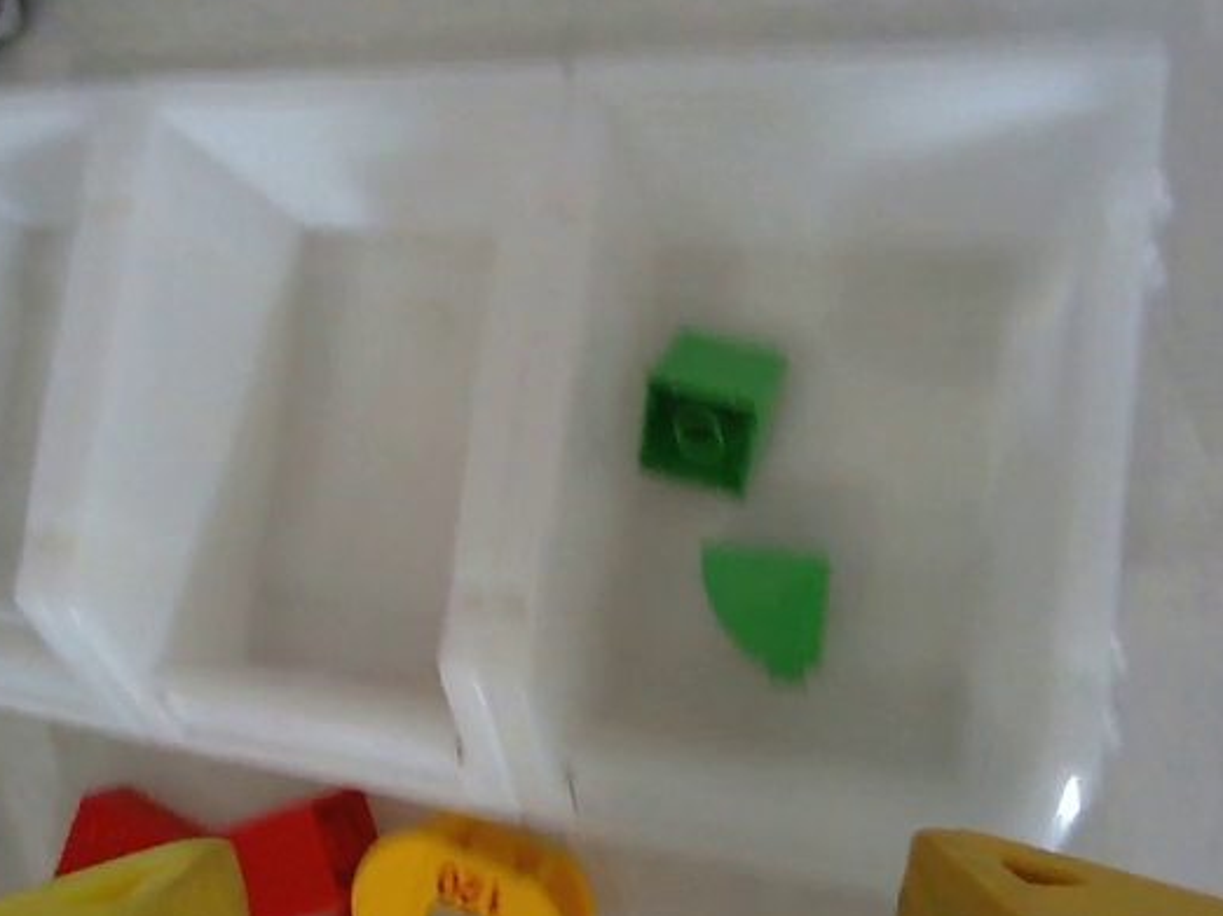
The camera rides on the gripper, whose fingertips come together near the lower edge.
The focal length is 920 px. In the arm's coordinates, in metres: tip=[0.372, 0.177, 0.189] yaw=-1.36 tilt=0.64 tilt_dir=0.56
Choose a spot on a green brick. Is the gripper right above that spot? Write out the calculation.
Green brick: pixel (711, 411)
Spot straight below the gripper: (709, 758)
Offset right in the picture ~ 0.003 m
Offset up in the picture ~ 0.089 m
Picture right, in the arm's axes = (cos(yaw), sin(yaw)) = (cos(-1.36), sin(-1.36)) = (0.209, -0.978)
Picture up, in the arm's axes = (-sin(yaw), cos(yaw)) = (0.978, 0.209)
Move = offset right * picture right + offset up * picture up = 0.003 * (0.209, -0.978) + 0.089 * (0.978, 0.209) = (0.088, 0.016) m
Goal = tip + move = (0.372, 0.177) + (0.088, 0.016) = (0.460, 0.193) m
Length of the move = sqrt(0.088**2 + 0.016**2) = 0.089 m
Lined up (within 0.02 m)? 0.089 >= 0.02, so no
